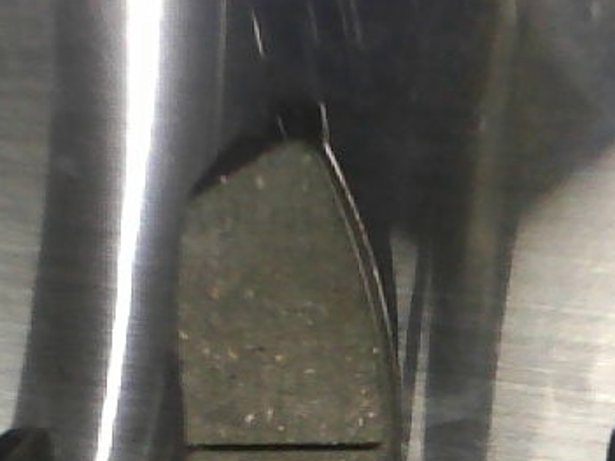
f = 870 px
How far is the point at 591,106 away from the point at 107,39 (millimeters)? approx 83 millimeters
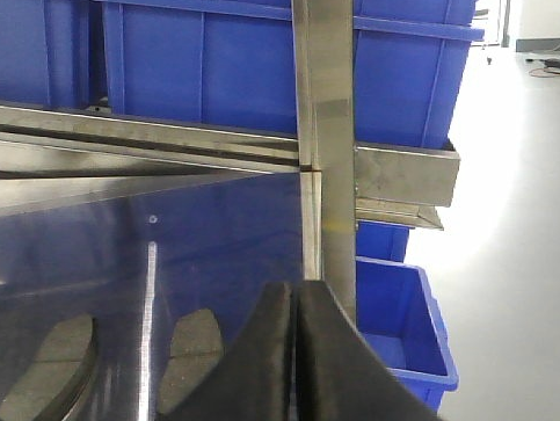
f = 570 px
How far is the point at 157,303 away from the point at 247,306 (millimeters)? approx 67 millimeters
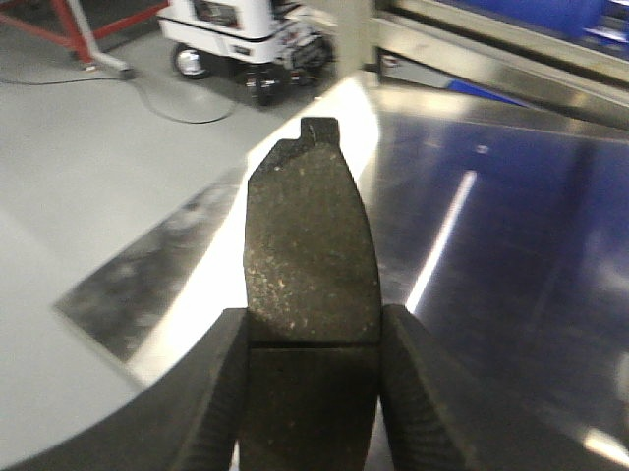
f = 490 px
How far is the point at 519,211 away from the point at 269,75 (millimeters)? approx 1875 millimeters
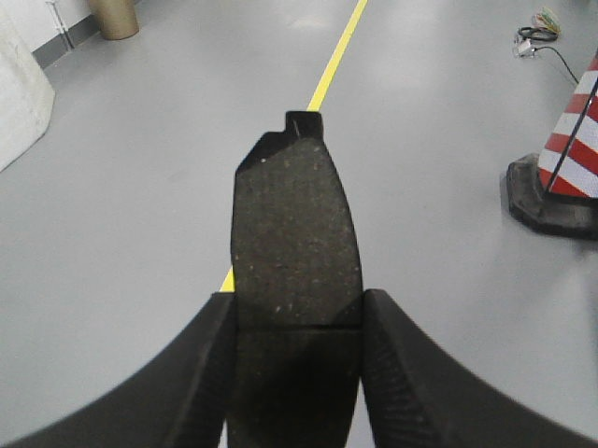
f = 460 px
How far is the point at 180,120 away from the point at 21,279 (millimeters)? approx 967 millimeters
